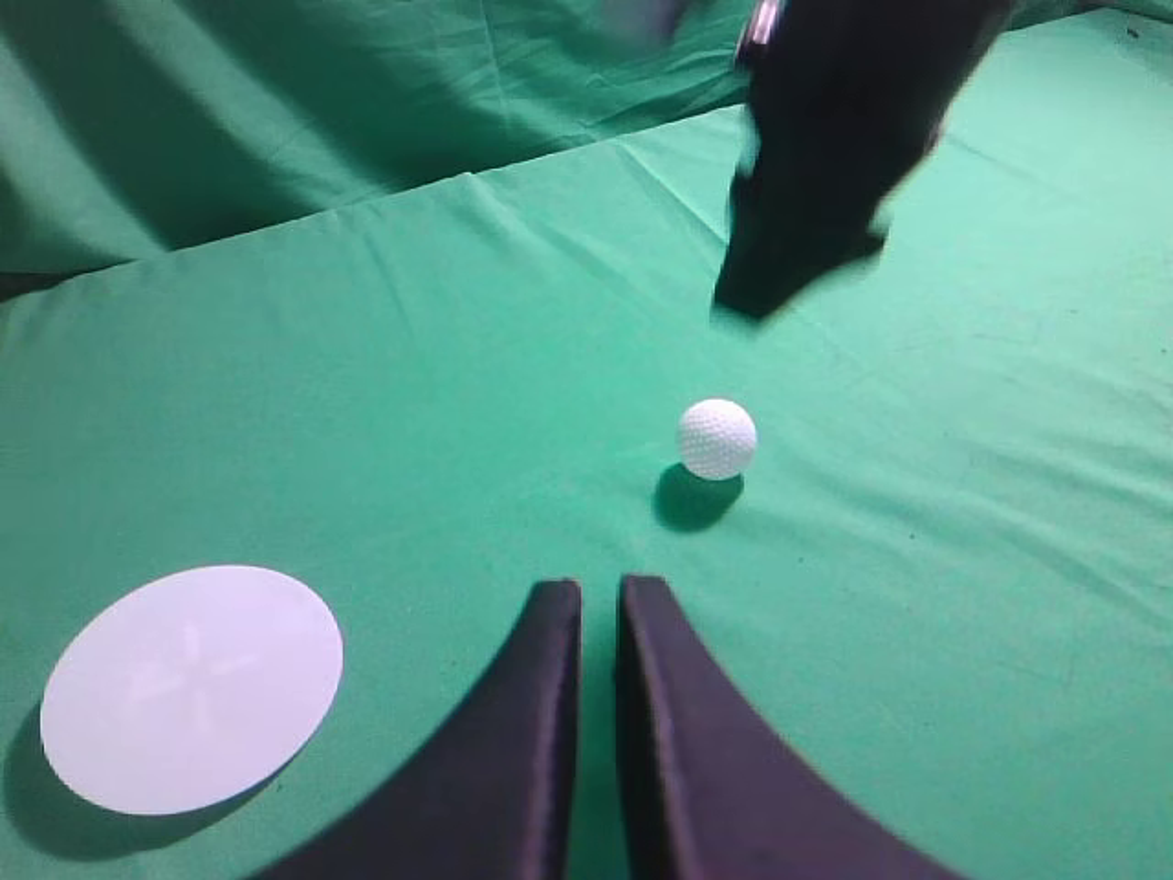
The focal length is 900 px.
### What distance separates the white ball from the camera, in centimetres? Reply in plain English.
43.0 centimeters, roughly.

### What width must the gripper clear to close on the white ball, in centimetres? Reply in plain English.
Maybe 3.7 centimeters.

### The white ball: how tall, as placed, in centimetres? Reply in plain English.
It stands 3.8 centimeters high.

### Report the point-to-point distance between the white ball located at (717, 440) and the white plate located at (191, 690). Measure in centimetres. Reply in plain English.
~25.5 centimeters

